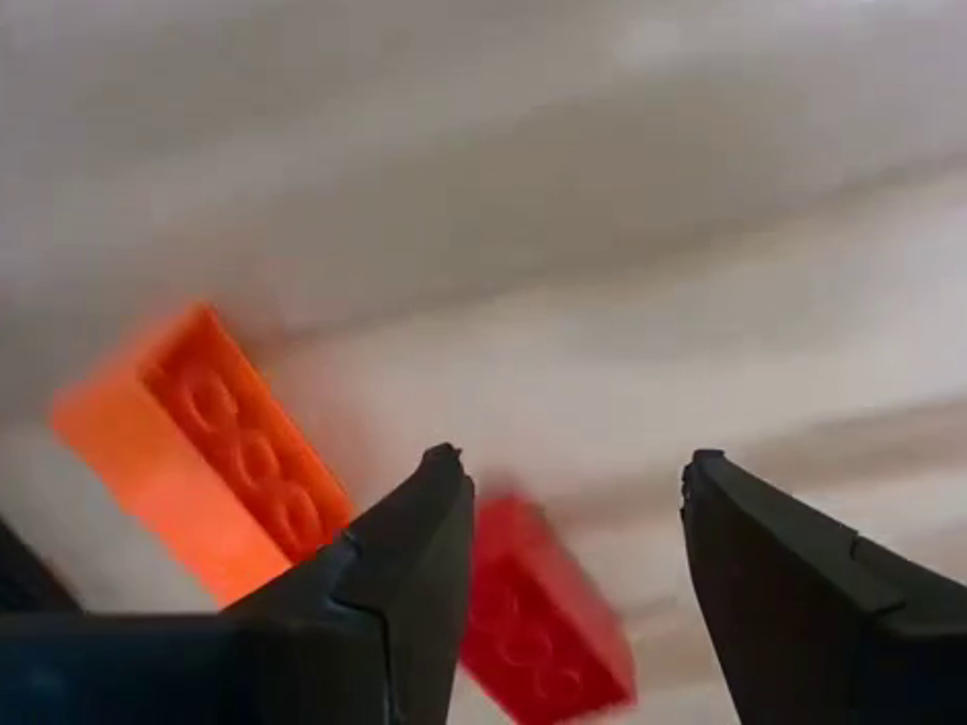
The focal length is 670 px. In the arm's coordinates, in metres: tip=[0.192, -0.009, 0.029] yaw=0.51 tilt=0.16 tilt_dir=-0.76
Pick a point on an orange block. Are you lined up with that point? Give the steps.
Orange block: pixel (177, 426)
Where the gripper would land: (555, 352)
Error right in the picture: about -0.071 m
Error up in the picture: about 0.002 m
Picture right, in the arm's axes = (cos(yaw), sin(yaw)) = (cos(0.51), sin(0.51)) = (0.873, 0.488)
Picture up, in the arm's axes = (-sin(yaw), cos(yaw)) = (-0.488, 0.873)
Move = error right * picture right + error up * picture up = -0.071 * (0.873, 0.488) + 0.002 * (-0.488, 0.873) = (-0.063, -0.033) m
Goal = tip + move = (0.192, -0.009) + (-0.063, -0.033) = (0.129, -0.042) m
Length of the move = sqrt((-0.063)^2 + (-0.033)^2) = 0.071 m
Lined up (within 0.02 m)? 0.071 >= 0.02, so no
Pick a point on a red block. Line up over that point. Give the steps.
Red block: pixel (547, 656)
Where the gripper would land: (555, 352)
Error right in the picture: about -0.003 m
Error up in the picture: about -0.066 m
Picture right, in the arm's axes = (cos(yaw), sin(yaw)) = (cos(0.51), sin(0.51)) = (0.873, 0.488)
Picture up, in the arm's axes = (-sin(yaw), cos(yaw)) = (-0.488, 0.873)
Move = error right * picture right + error up * picture up = -0.003 * (0.873, 0.488) + (-0.066) * (-0.488, 0.873) = (0.030, -0.059) m
Goal = tip + move = (0.192, -0.009) + (0.030, -0.059) = (0.222, -0.068) m
Length of the move = sqrt(0.030^2 + (-0.059)^2) = 0.066 m
Already lined up (within 0.02 m)? 0.066 >= 0.02, so no
